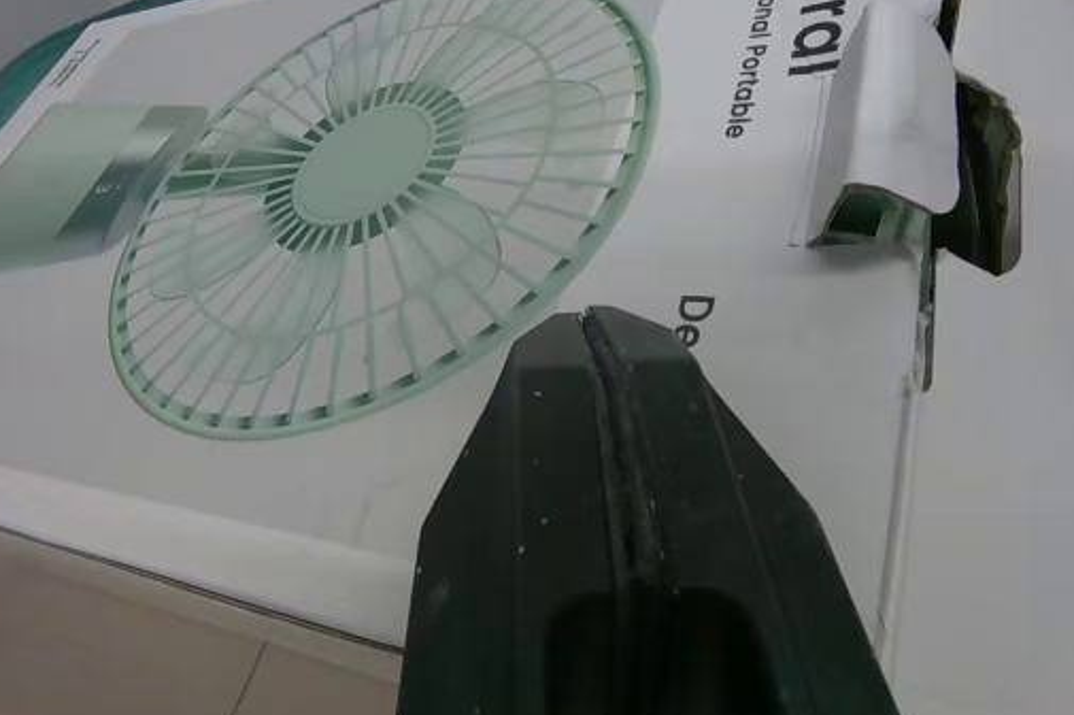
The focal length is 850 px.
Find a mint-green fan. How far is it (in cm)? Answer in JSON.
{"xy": [409, 181], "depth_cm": 14.9}
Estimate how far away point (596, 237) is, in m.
0.124
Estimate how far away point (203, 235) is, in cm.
16.5
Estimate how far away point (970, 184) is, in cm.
11.6
